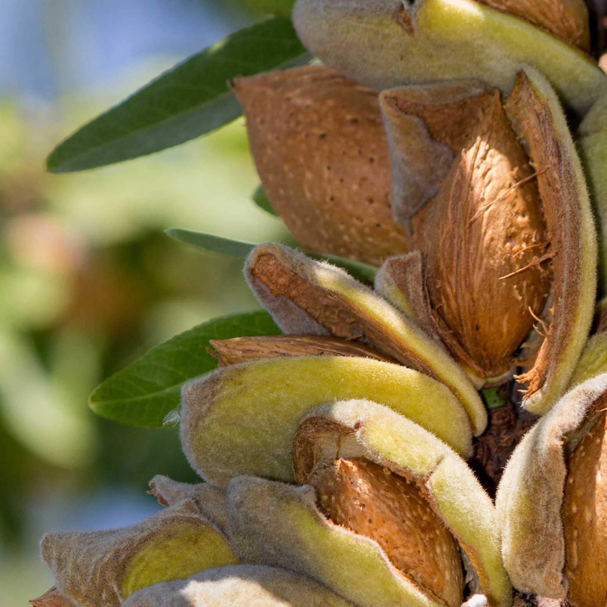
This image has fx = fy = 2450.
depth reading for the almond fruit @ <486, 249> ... 304 mm.
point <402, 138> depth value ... 318 mm.
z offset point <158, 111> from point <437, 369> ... 57 mm.
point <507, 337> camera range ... 310 mm.
